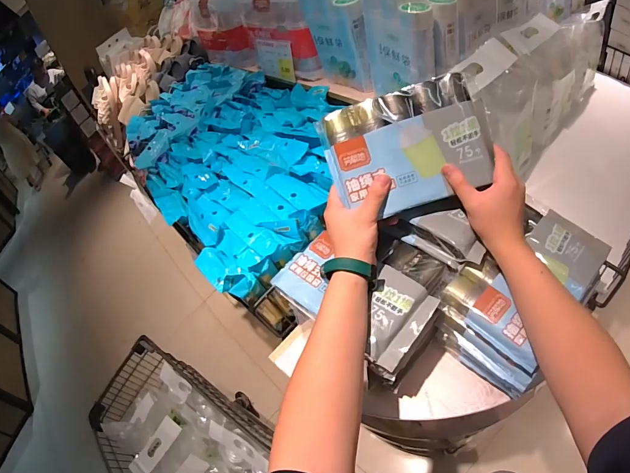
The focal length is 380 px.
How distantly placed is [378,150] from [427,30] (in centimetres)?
21.0

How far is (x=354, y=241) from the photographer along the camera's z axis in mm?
455

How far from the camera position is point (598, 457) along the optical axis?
21.5 cm

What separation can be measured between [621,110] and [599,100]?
6.6cm

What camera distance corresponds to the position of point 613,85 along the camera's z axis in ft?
2.452

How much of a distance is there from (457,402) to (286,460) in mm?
297

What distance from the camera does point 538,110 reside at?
58.4 cm

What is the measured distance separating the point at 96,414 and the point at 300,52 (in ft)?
3.682

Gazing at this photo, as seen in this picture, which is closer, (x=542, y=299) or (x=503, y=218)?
(x=542, y=299)

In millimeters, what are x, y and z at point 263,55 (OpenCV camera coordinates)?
(-139, -433, 825)

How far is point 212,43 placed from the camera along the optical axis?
3.124 feet

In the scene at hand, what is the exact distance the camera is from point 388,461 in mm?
1337

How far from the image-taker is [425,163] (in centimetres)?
44.1

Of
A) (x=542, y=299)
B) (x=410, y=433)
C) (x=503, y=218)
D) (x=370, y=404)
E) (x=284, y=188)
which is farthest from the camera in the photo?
(x=410, y=433)

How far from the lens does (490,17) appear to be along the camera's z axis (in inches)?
21.18

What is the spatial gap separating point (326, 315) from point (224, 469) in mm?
791

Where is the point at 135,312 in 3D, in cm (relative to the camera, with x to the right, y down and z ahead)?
(-120.1, 45.0, 223.3)

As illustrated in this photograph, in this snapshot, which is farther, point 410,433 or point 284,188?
point 410,433

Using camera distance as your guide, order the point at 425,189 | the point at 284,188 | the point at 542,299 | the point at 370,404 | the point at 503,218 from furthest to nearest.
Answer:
the point at 284,188
the point at 370,404
the point at 425,189
the point at 503,218
the point at 542,299

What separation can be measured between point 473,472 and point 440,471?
150 millimetres

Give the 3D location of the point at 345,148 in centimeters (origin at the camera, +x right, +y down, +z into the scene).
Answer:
(3.6, -11.2, 47.2)

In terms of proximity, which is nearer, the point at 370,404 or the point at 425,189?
the point at 425,189

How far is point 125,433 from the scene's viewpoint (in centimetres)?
88.9
